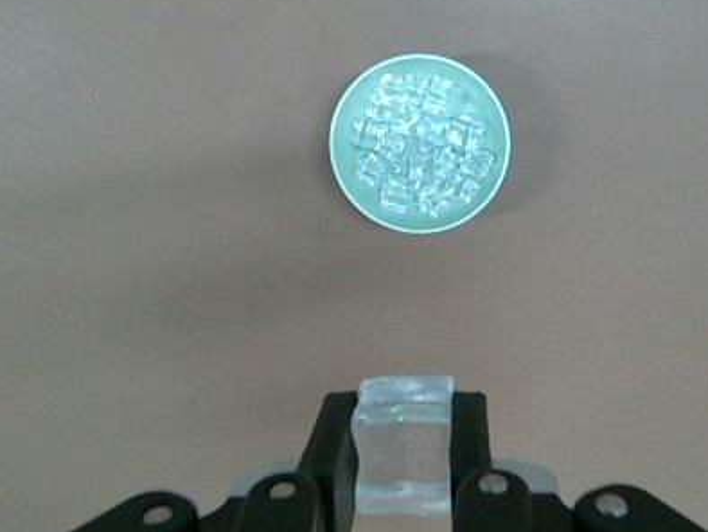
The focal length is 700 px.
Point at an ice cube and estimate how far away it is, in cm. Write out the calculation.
Position in the image: (407, 444)
Edge pixels: (402, 376), (402, 514)
Apparent size = 514 - 376 = 138 px
Real size ≈ 2.8 cm
Distance from the camera = focal length × real size / apparent size = 700 × 2.8 / 138 = 14.2 cm
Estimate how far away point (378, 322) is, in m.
0.596
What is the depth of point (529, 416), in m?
0.612
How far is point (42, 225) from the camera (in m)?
0.584
